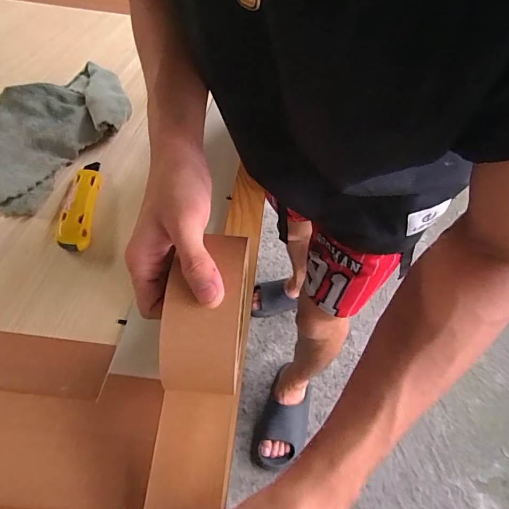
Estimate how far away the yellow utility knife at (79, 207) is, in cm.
45.4
